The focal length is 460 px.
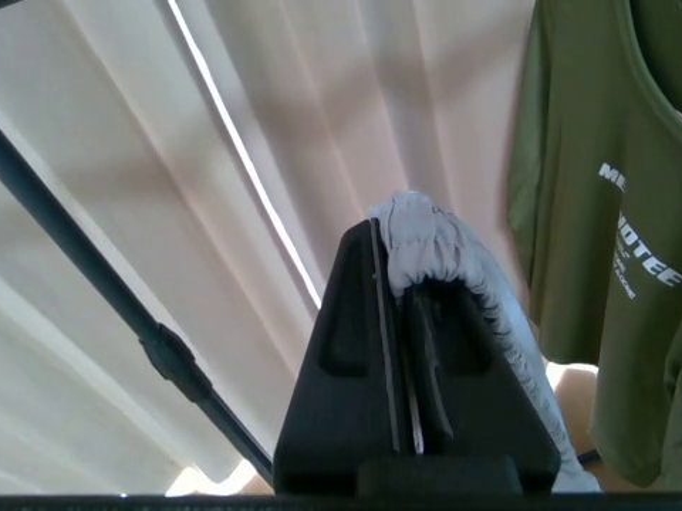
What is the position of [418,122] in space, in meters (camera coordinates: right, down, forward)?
(0.090, -0.155, 0.533)

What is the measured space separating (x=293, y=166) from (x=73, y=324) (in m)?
0.40

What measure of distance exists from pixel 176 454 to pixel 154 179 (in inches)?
25.43

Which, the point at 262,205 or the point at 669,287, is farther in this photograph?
the point at 262,205

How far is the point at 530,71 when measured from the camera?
50.4cm

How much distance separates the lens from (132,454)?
916 millimetres

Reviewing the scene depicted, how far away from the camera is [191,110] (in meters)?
0.47

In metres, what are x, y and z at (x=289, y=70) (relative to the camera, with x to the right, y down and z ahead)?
(-0.053, -0.190, 0.472)

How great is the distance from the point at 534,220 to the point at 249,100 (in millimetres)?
406

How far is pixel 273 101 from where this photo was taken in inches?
19.16

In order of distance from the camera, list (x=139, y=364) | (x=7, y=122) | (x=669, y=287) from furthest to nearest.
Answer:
(x=139, y=364)
(x=7, y=122)
(x=669, y=287)

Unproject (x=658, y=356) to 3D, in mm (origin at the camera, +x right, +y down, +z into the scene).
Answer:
(282, 90, 398)

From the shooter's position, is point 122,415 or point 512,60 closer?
point 512,60

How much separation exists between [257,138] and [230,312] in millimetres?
285

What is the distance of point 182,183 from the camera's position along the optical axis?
1.742 feet

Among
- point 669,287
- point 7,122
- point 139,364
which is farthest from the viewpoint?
point 139,364

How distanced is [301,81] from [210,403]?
1.097 ft

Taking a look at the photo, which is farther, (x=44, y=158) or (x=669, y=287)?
(x=44, y=158)

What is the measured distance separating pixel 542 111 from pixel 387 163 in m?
0.19

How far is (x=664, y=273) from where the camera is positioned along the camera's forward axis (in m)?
0.35

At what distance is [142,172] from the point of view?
521 mm

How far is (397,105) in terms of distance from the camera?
511 millimetres

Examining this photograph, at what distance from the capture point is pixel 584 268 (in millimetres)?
520
